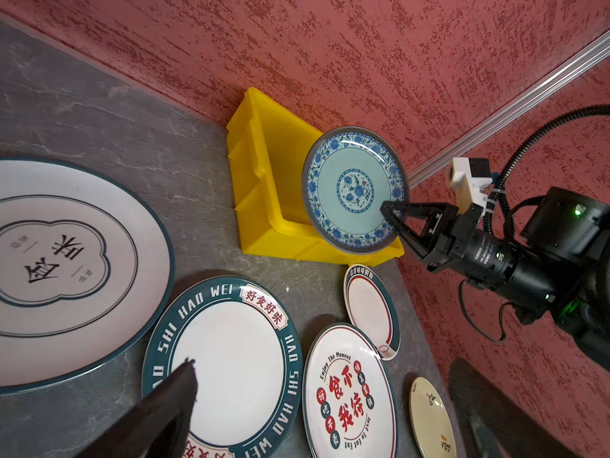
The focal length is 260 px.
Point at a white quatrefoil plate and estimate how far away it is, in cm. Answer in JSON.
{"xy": [58, 190], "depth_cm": 24.1}
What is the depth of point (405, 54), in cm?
47.5
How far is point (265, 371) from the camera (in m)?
0.308
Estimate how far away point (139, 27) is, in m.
0.344
